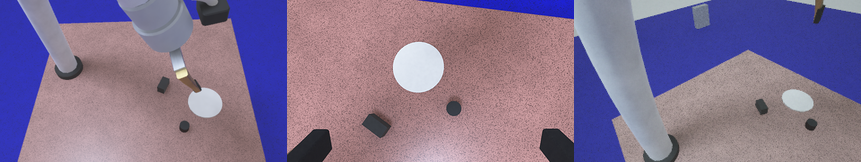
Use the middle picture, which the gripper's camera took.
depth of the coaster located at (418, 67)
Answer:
41 cm.
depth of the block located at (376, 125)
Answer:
38 cm.
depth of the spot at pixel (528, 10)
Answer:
135 cm.
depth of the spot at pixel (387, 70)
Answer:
41 cm.
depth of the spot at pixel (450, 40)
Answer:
41 cm.
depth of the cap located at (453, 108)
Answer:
37 cm.
